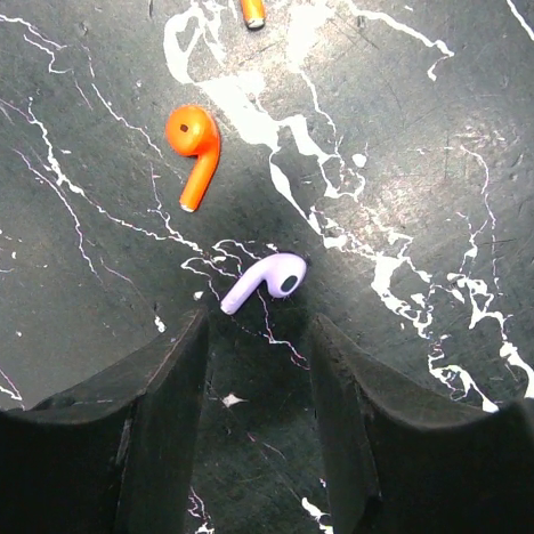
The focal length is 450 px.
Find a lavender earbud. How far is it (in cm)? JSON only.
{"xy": [282, 270], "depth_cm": 14.8}
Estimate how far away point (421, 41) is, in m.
0.14
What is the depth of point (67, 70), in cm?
14.2
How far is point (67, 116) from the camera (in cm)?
14.5
